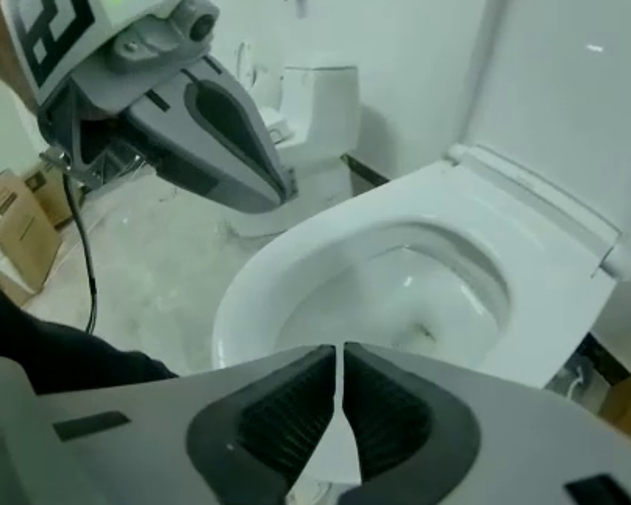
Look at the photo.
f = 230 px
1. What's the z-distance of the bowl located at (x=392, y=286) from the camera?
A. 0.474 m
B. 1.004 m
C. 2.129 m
A
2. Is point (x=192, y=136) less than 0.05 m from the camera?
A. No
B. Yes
A
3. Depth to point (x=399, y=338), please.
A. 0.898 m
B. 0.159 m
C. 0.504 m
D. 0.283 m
C
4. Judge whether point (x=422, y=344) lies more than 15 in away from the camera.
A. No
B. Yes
B
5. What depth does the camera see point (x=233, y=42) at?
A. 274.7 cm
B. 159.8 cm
B
